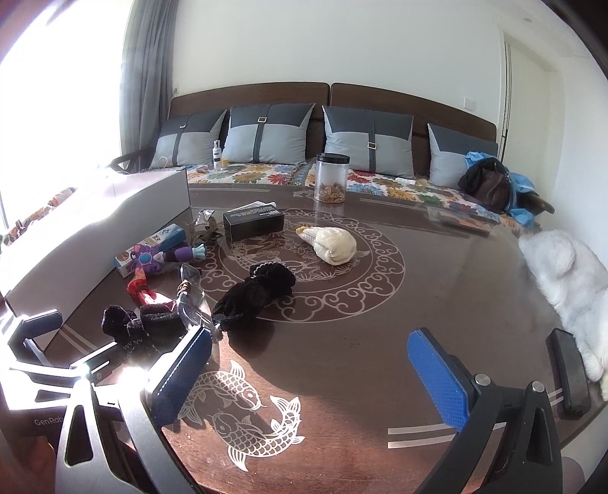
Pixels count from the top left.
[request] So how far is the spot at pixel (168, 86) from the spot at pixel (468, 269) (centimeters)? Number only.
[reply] 231.6
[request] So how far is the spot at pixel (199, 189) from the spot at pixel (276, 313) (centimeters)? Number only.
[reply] 58.5
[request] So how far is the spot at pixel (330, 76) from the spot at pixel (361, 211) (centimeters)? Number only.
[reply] 133.5
